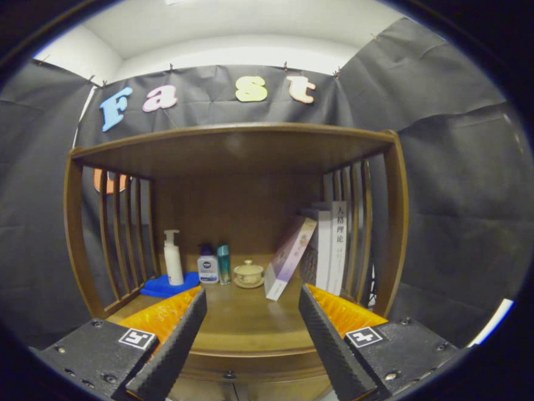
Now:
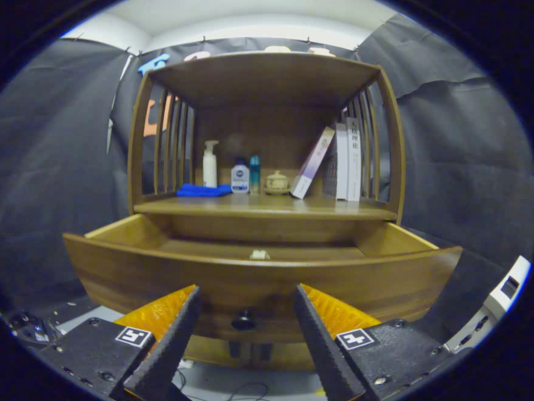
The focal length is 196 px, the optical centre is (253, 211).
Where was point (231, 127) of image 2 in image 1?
[194, 204]
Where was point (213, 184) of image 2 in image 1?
[178, 279]
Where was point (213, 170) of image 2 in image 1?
[176, 264]
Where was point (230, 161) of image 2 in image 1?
[195, 247]
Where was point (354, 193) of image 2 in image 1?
[335, 290]
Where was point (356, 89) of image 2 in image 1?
[350, 159]
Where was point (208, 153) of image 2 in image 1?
[169, 244]
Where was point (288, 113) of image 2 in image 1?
[260, 184]
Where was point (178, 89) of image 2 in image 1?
[124, 169]
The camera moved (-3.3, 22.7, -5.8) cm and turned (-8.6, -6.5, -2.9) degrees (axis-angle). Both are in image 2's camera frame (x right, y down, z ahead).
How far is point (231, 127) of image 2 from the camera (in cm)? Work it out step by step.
Match in image 1: (194, 204)
Lens distortion: too large to triangulate
Estimated depth ≈ 63.8 cm
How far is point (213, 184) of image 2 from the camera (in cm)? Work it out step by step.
Match in image 1: (178, 279)
Lens distortion: too large to triangulate
Estimated depth ≈ 61.3 cm
